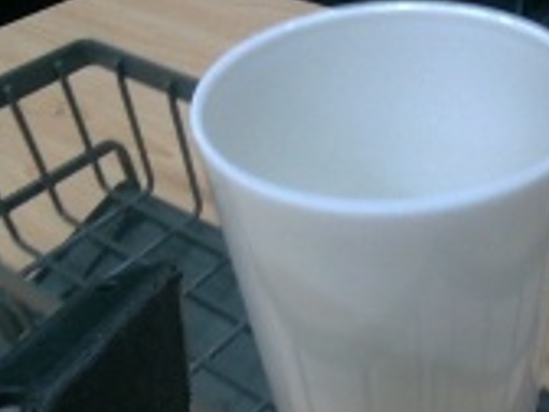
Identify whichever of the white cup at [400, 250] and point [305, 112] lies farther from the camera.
point [305, 112]
